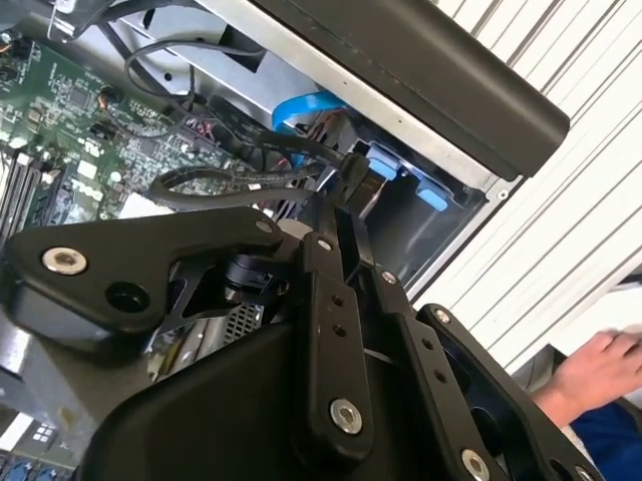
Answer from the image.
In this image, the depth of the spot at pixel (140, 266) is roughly 7.6cm.
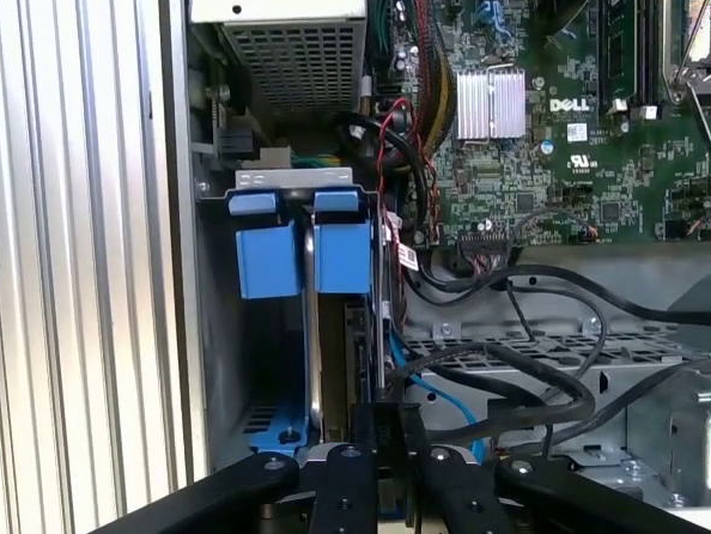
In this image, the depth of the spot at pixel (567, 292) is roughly 33.1cm.
